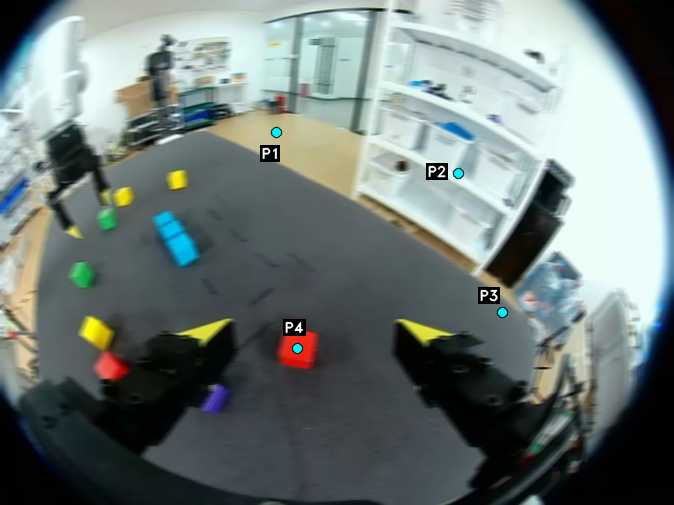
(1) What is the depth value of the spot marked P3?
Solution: 26.3cm.
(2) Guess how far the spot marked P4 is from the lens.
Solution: 18.7cm.
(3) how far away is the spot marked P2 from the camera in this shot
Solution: 107.7cm.
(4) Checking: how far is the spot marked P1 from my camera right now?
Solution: 265.9cm.
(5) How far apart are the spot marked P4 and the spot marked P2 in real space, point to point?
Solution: 131.2cm.
